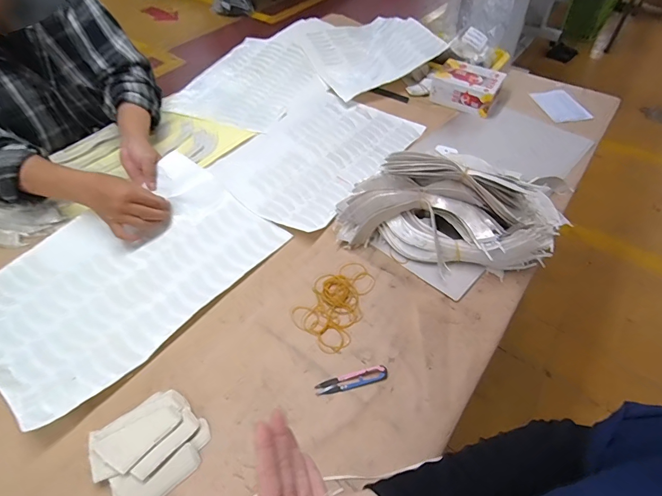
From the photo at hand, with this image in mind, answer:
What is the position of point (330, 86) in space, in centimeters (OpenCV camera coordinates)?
(0.1, -43.3, 99.7)

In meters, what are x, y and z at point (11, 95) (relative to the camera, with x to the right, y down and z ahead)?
(-0.603, -0.291, 0.755)

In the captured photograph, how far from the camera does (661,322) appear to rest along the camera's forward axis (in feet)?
4.264

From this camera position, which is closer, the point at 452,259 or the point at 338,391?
the point at 338,391

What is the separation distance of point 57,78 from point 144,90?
168mm

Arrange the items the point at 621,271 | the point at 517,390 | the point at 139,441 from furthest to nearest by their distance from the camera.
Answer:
1. the point at 621,271
2. the point at 517,390
3. the point at 139,441

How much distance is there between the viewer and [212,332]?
0.572 m

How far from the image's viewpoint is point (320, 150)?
2.727ft

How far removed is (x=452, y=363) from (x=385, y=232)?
243 millimetres

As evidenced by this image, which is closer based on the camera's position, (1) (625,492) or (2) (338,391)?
(1) (625,492)

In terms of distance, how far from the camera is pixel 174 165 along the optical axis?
2.426 ft

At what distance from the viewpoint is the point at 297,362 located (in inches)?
21.02

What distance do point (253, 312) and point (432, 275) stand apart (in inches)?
11.55

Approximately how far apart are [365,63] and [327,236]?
0.602 metres

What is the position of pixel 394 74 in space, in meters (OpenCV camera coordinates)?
(0.165, -0.444, 0.945)

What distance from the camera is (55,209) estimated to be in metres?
0.723

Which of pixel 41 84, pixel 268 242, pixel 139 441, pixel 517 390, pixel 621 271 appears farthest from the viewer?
pixel 621 271

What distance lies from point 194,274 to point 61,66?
0.538m

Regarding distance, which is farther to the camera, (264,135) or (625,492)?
(264,135)

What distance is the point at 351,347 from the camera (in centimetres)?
54.5

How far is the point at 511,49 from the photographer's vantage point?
214.7 centimetres

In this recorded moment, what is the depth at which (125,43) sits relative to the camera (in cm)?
82.2

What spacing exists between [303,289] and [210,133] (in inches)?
18.94
